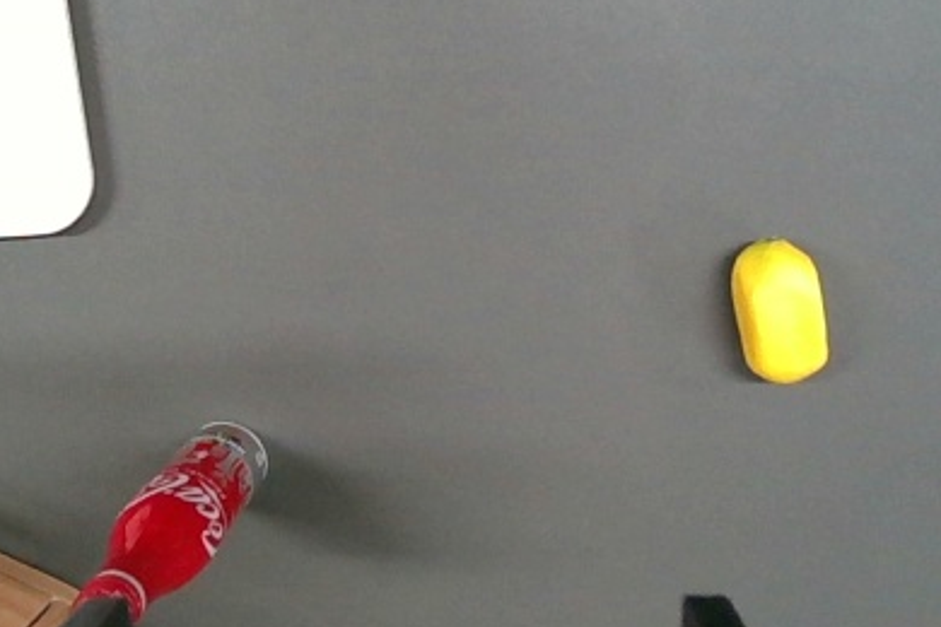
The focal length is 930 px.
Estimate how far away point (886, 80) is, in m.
0.519
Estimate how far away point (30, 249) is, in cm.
56.5
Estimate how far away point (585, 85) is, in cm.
52.8
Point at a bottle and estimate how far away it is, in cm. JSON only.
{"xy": [167, 534], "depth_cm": 46.2}
